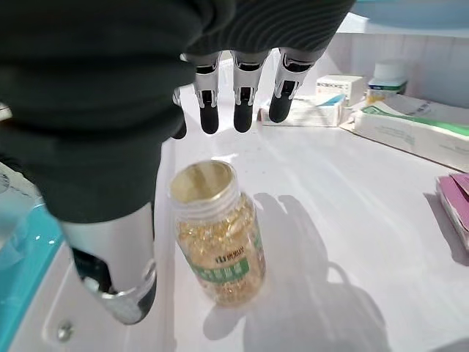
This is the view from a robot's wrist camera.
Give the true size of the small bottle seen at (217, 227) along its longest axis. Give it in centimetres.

Roughly 10.3 cm

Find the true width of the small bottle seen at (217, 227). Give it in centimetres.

Roughly 5.1 cm

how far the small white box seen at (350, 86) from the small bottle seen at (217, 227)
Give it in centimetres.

Roughly 35.7 cm

